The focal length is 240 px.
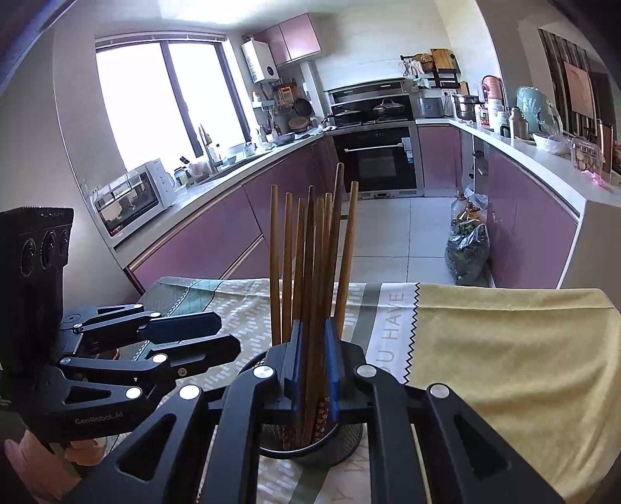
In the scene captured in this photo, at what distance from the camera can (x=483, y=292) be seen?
25.1 cm

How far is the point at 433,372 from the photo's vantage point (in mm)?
203

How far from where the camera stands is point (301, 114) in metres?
2.327

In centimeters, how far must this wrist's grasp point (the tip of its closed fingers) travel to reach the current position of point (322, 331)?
1.9

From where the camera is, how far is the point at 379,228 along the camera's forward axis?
1.853 metres

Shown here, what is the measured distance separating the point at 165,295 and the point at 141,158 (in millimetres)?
1268

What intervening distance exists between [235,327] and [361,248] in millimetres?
1475

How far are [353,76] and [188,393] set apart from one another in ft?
9.561

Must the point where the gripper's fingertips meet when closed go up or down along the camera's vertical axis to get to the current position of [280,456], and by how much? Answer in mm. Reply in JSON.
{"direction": "down", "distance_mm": 72}

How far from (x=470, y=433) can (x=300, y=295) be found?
12.5cm

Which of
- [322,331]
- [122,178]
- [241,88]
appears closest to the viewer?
[322,331]

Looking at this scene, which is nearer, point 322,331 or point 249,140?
point 322,331

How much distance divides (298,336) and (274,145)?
2083mm

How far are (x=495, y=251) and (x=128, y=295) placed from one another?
4.983 feet

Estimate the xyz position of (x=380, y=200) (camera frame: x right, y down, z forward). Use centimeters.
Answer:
(70.0, -69.1, 227.8)

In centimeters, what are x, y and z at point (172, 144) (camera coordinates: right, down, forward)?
(-100.4, -89.8, 134.6)

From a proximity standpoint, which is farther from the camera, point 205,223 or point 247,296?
point 205,223

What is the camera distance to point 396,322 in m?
0.266

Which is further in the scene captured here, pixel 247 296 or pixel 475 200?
pixel 475 200

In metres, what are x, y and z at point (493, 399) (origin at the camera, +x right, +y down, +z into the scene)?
(0.174, 0.125, 0.151)

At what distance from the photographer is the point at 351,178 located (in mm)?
2277

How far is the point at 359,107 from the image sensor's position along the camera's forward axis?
199.5 centimetres

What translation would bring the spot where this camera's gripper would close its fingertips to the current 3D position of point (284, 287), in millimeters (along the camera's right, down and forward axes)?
(-19, -24, 30)

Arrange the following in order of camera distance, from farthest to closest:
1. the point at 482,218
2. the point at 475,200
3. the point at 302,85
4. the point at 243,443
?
the point at 302,85, the point at 475,200, the point at 482,218, the point at 243,443

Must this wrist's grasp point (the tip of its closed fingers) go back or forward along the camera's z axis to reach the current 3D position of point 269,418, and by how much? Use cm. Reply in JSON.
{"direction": "back", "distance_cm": 6.5}

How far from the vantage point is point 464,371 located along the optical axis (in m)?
0.189

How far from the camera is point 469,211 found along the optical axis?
47.01 inches
